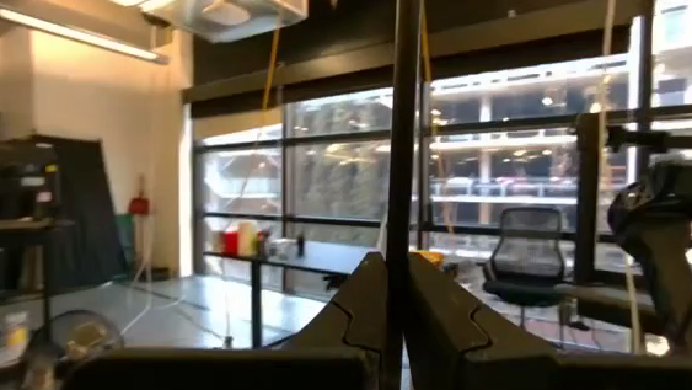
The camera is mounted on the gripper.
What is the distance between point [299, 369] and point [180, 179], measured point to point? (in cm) ~524.6 cm
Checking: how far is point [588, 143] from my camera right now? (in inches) ~35.8 in
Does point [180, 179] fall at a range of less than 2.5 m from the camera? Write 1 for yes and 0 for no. 0
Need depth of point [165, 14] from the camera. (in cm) ~327.2 cm
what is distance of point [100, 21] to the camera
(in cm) ~375.8 cm
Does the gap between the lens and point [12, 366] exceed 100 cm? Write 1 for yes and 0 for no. 1
